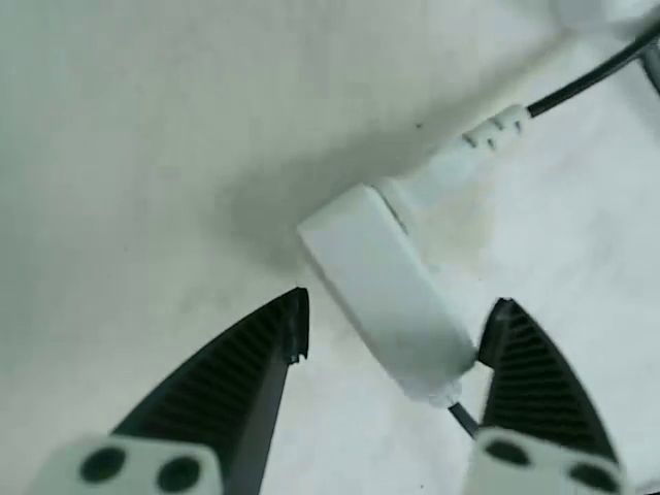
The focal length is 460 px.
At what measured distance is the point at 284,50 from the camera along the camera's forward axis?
0.371ft

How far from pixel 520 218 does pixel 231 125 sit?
83 millimetres

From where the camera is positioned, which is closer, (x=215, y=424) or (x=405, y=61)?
(x=215, y=424)

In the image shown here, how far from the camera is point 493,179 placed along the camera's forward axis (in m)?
0.128

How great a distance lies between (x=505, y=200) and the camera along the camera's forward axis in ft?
0.428

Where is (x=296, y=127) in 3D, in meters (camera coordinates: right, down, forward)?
(-0.011, -0.031, 0.119)

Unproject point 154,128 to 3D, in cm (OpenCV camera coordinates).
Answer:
(-4.6, -3.0, 11.6)

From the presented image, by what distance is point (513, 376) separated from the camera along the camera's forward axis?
0.095 metres

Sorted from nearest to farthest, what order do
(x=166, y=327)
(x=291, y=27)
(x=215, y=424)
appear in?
1. (x=215, y=424)
2. (x=291, y=27)
3. (x=166, y=327)

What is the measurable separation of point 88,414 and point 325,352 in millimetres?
73

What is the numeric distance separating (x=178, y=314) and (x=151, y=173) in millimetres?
40

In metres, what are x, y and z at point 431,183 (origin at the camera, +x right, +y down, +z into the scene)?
(0.024, -0.017, 0.122)

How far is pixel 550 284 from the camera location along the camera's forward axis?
0.459ft

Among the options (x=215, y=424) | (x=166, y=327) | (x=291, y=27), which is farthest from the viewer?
(x=166, y=327)

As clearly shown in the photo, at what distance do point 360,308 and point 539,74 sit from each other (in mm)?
76

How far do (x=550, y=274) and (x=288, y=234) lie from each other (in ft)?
0.258

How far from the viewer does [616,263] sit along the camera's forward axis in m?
0.140

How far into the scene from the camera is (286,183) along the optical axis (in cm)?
12.3

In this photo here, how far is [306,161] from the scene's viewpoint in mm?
122

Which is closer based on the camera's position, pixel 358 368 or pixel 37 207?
pixel 37 207

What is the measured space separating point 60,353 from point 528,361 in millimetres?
125

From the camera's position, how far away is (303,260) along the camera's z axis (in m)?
0.131
